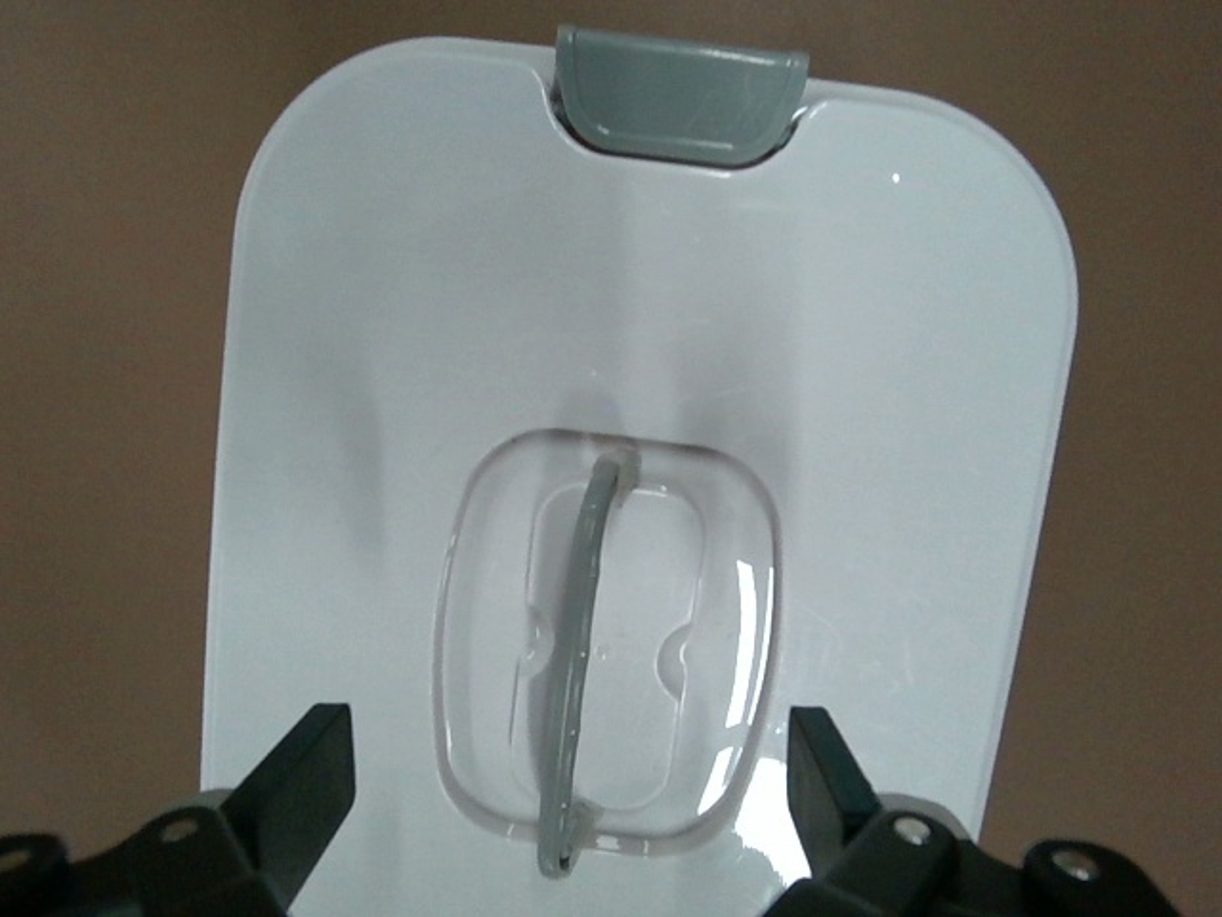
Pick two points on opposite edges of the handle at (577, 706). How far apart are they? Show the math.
Physical span ~ 12.5 cm
Edge pixels: (557, 875), (609, 454)
Span in pixels = sqrt((609 - 557)**2 + (875 - 454)**2) = 424 px
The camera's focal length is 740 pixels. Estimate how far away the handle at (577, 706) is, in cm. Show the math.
Distance from the camera = focal length * physical span / span in pixels = 740 * 12.5 / 424 = 21.8 cm
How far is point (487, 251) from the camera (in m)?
0.200
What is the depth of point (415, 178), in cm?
19.8
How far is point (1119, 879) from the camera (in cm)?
9.3
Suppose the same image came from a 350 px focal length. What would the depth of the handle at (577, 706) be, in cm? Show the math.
Distance from the camera = focal length * physical span / span in pixels = 350 * 12.5 / 424 = 10.3 cm
